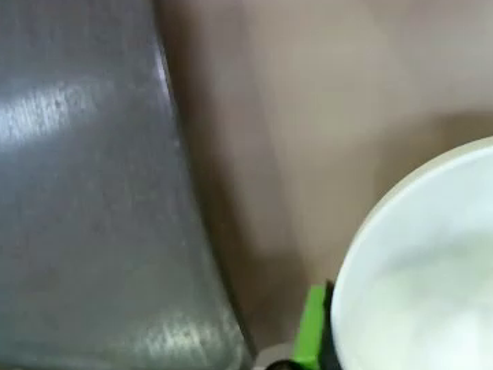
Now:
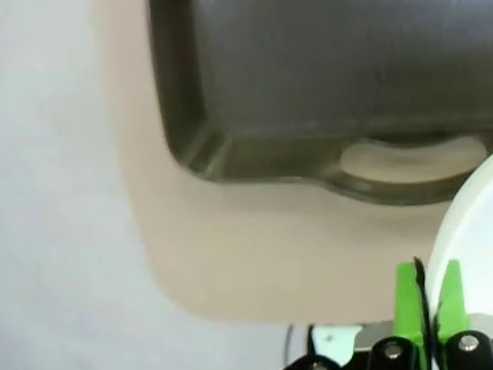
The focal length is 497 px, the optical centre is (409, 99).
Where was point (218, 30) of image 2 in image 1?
out of view
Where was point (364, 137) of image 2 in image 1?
[25, 365]
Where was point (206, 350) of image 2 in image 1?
out of view
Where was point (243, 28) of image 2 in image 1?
out of view
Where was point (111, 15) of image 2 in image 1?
out of view
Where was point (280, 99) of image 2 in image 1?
out of view
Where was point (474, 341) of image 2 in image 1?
on the gripper
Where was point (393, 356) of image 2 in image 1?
on the gripper
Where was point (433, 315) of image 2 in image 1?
on the gripper
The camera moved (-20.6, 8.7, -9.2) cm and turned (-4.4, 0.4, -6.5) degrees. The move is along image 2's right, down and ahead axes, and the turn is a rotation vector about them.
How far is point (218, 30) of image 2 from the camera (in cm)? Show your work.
Same point in image 1: out of view, so can't triangulate
Depth by eye ≈ 27.5 cm
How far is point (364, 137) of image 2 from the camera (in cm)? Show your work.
Same point in image 1: (25, 365)
Lens distortion: too large to triangulate
Depth by eye ≈ 29.0 cm
